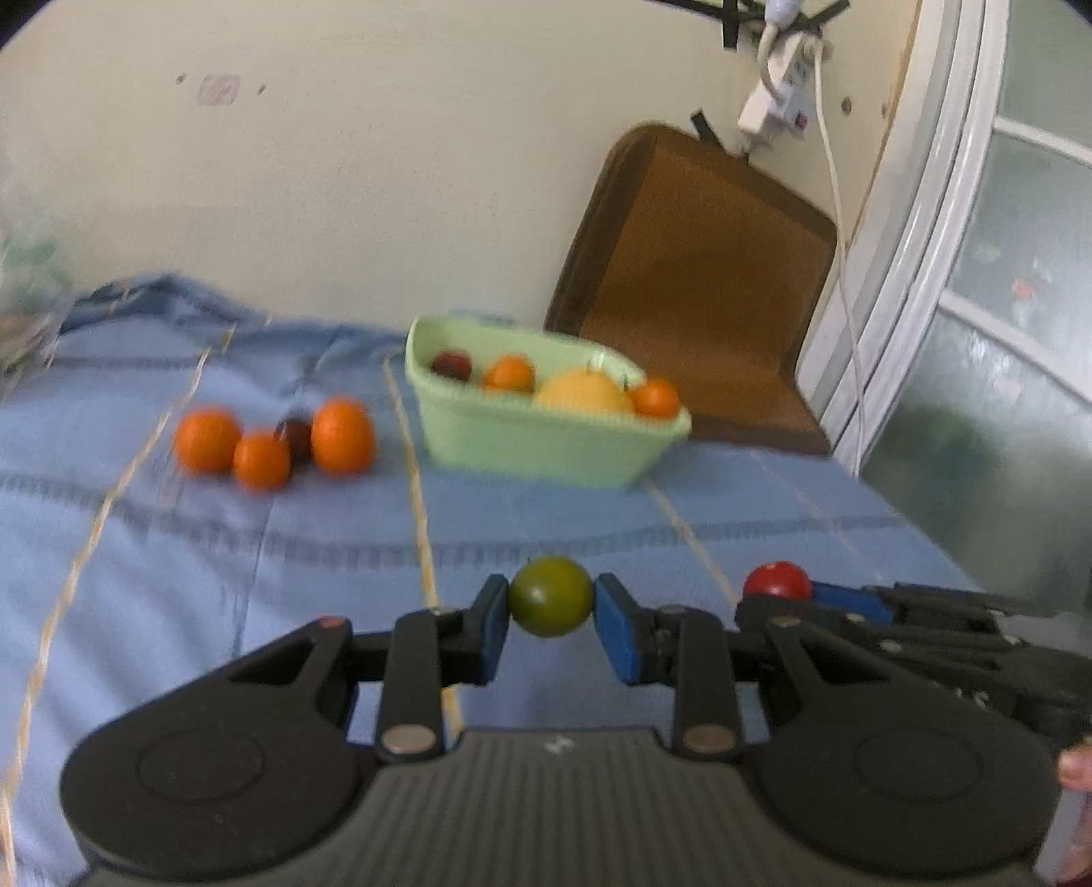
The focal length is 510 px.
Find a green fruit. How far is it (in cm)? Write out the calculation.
Location: (549, 595)
Opposite edges: (550, 556), (550, 637)
Size in the image = 637 − 556 = 81 px
Real size ≈ 2.5 cm
Depth = focal length × real size ÷ size in the image = 510 × 2.5 ÷ 81 = 15.7 cm
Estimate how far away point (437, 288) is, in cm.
43.5
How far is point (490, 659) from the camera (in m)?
0.108
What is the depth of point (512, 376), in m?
0.353
